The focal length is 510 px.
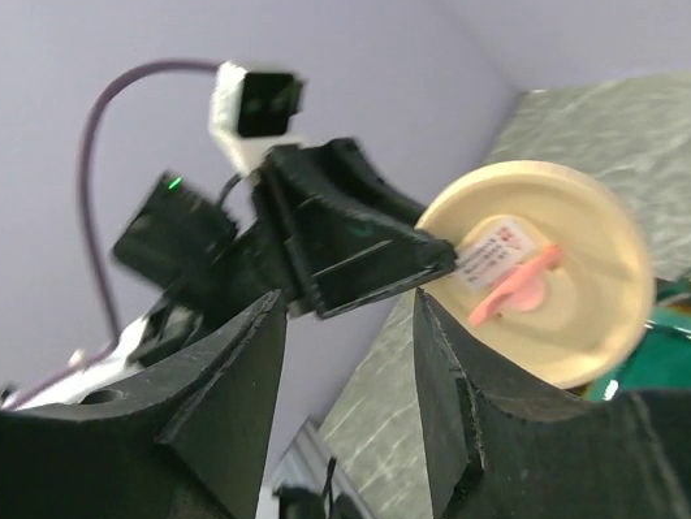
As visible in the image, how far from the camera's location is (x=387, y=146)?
86.5 centimetres

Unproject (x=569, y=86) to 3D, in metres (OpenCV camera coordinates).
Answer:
(0.368, -0.285, 0.816)

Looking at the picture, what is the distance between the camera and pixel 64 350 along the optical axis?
744mm

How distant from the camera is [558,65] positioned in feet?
2.629

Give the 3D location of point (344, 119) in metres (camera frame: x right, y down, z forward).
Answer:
(-0.002, -0.230, 0.830)

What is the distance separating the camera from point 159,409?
0.228ft

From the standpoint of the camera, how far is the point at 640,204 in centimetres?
58.4

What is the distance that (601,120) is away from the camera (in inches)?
28.01

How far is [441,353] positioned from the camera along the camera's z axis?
9.8 cm

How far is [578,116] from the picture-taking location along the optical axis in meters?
0.759

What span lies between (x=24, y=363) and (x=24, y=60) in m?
0.409

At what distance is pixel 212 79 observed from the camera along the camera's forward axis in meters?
0.744

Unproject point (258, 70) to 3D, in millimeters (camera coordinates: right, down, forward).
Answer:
(-49, -107, 289)

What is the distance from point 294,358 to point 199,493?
80.3 cm

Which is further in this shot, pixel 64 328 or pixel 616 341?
pixel 64 328

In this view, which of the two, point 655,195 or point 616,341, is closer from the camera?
point 616,341

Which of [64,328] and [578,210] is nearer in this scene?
[578,210]

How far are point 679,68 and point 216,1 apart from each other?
0.644m

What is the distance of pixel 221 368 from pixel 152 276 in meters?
0.282

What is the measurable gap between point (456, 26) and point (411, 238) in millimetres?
758

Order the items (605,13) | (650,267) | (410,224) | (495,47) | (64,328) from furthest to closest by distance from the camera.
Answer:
(495,47), (64,328), (605,13), (410,224), (650,267)

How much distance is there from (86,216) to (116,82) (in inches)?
7.40

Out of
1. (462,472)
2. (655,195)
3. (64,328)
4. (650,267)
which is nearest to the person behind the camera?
(462,472)
